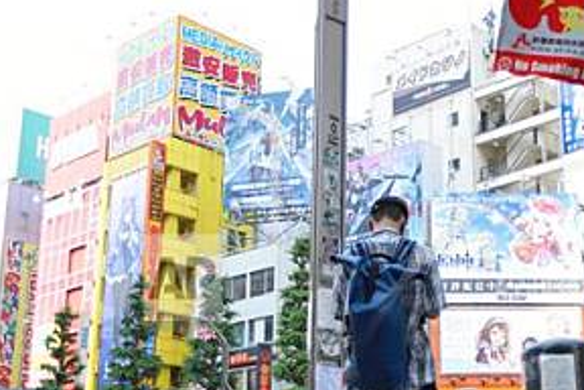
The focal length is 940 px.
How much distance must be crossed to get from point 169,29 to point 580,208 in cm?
2192

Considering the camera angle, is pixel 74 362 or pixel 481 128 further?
pixel 481 128

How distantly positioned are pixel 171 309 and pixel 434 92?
60.0 ft

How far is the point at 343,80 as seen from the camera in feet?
22.7

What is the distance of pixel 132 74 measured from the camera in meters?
49.9

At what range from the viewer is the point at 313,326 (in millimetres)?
6246

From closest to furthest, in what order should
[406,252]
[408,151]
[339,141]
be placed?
1. [406,252]
2. [339,141]
3. [408,151]

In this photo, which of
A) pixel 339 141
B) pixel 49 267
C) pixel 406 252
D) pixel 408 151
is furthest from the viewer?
pixel 49 267

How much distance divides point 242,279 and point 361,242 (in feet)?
137

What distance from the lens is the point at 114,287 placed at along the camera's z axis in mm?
46681

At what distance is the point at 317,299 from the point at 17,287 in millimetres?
52451

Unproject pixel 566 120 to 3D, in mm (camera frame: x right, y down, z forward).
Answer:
(13587, -3717, 45759)

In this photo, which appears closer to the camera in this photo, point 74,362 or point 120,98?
point 74,362

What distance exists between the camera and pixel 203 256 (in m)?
47.4

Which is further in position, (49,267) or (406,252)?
(49,267)

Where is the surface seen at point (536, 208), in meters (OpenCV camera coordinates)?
(10.42, 0.53, 39.42)

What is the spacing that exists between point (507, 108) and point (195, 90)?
16.0 meters

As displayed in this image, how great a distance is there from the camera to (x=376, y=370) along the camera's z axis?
4.20 metres

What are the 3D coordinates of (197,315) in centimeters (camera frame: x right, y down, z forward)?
(-450, 584, 4606)

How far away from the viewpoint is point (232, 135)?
4612cm

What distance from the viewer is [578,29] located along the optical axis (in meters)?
5.89

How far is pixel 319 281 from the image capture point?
622cm

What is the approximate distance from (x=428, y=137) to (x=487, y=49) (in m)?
5.67
